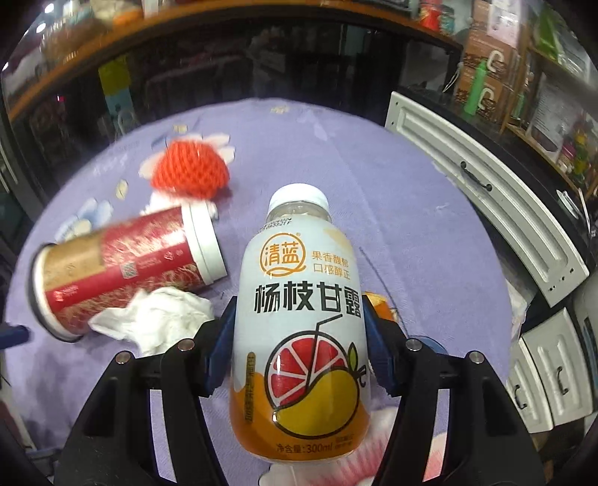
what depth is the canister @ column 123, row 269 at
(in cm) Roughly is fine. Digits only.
12
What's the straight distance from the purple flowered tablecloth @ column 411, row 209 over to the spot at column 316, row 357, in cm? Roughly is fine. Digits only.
22
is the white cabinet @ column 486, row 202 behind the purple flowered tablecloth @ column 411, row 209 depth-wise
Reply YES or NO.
YES
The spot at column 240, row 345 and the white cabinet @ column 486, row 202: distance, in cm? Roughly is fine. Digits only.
63
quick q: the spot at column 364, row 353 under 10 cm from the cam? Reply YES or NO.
YES
